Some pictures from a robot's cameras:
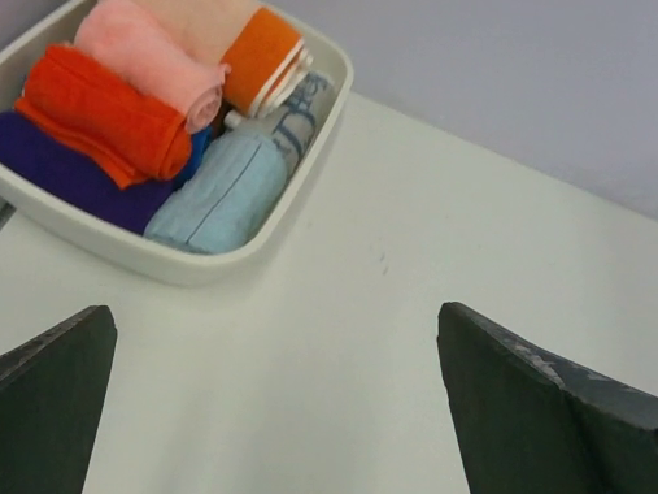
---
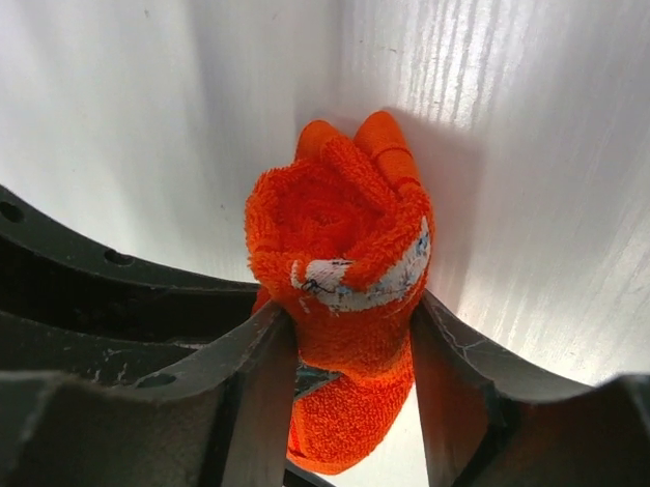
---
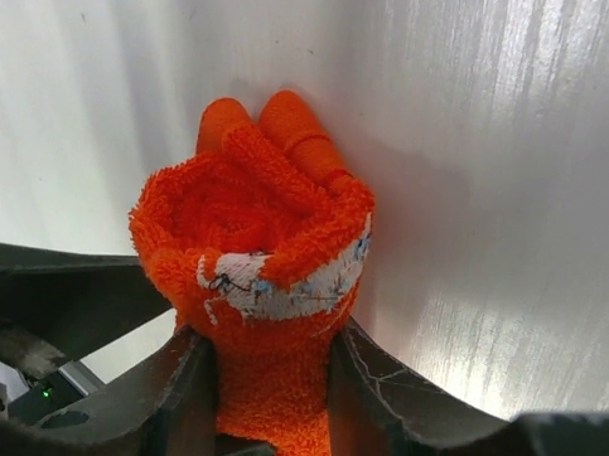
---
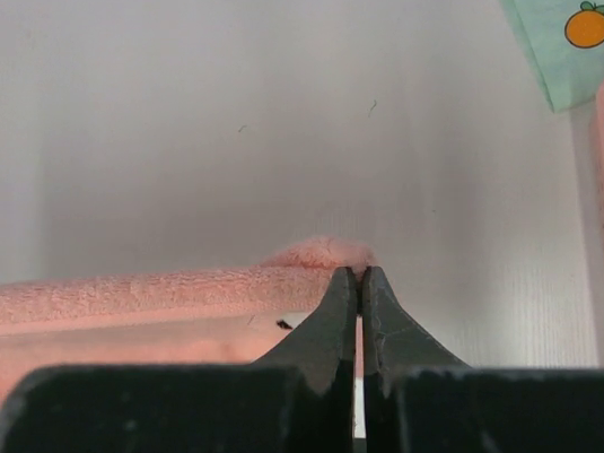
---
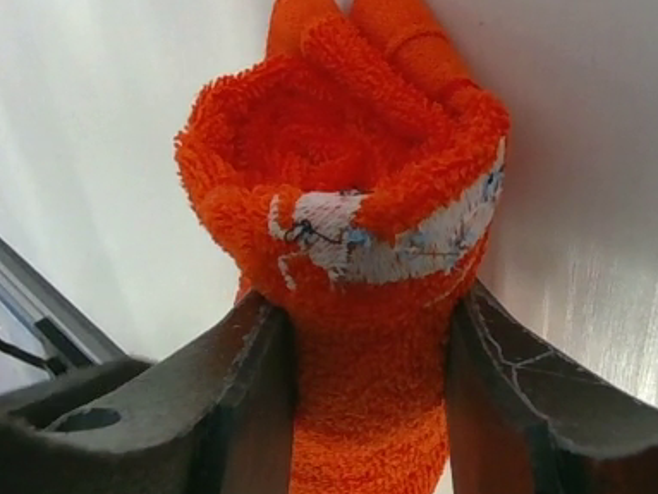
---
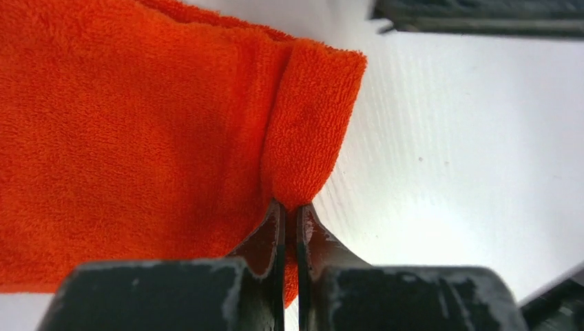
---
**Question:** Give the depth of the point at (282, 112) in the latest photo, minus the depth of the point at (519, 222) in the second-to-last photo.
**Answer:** -0.023 meters.

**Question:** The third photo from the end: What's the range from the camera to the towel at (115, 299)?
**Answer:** Approx. 0.174 meters.

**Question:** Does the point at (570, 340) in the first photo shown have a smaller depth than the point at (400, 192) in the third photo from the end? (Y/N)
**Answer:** N.

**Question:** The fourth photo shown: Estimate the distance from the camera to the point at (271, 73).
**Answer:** Approx. 0.492 meters.

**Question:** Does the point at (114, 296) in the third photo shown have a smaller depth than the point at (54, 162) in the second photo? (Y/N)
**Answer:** Y.

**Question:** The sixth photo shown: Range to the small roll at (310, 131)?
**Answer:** Approx. 0.122 meters.

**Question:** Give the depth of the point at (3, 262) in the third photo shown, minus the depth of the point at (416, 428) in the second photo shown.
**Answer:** -0.053 meters.

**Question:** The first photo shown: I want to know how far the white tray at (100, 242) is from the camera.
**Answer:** Approx. 0.414 meters.

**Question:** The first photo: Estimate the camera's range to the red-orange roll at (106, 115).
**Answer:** Approx. 0.422 meters.

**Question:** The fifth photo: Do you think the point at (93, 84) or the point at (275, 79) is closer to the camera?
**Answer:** The point at (275, 79).

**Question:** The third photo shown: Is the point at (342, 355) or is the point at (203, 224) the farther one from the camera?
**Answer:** The point at (203, 224).

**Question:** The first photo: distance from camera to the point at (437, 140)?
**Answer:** Approx. 0.708 meters.

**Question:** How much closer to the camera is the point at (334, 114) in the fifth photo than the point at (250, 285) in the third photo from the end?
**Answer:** 0.025 meters.

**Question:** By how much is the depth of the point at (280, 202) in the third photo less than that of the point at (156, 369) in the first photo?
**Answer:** 0.292 meters.

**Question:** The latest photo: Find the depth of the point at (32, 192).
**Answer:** Approx. 0.118 meters.

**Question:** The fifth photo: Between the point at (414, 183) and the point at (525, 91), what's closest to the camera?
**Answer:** The point at (414, 183).

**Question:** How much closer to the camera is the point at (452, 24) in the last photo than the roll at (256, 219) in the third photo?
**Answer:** 0.028 meters.

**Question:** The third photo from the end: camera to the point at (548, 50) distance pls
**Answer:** Approx. 0.387 meters.

